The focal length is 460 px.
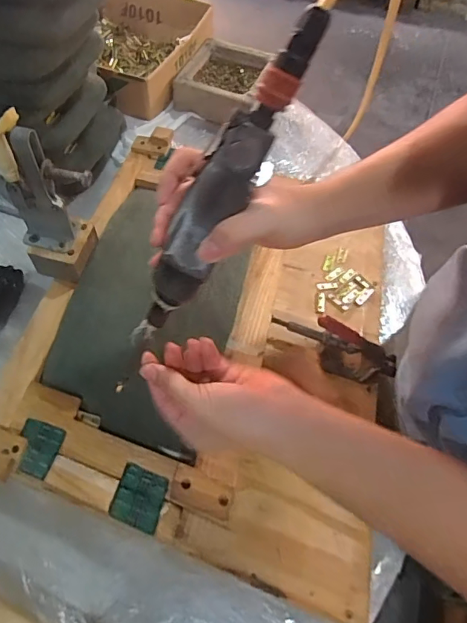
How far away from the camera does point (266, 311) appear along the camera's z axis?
2.057 feet

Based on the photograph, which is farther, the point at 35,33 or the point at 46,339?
the point at 46,339

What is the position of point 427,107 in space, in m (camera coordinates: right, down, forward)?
(0.915, -1.001, 2.215)

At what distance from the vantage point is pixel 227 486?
0.510 meters

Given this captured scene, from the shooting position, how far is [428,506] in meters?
0.380

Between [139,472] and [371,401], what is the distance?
0.281 meters

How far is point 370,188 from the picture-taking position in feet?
1.301

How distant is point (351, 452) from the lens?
0.405m

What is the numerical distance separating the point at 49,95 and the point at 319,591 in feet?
2.108

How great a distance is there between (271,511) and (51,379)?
0.270 metres

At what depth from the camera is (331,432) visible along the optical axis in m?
0.413

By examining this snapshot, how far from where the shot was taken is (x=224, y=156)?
0.332m

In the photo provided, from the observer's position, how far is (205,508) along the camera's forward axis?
50.3 cm

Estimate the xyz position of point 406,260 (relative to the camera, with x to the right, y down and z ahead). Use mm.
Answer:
(248, -94, 749)

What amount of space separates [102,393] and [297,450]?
24.1cm

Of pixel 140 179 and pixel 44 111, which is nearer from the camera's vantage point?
pixel 44 111

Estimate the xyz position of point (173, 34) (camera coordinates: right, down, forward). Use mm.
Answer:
(-129, -619, 896)

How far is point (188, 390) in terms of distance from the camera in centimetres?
43.2

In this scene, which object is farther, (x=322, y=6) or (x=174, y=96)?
(x=174, y=96)

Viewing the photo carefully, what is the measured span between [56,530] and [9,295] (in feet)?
0.946

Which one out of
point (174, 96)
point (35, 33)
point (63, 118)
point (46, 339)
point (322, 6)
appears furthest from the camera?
point (174, 96)

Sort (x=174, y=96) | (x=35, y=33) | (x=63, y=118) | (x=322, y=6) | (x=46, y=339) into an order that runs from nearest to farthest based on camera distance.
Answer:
(x=322, y=6), (x=35, y=33), (x=46, y=339), (x=63, y=118), (x=174, y=96)

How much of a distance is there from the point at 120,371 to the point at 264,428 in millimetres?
204
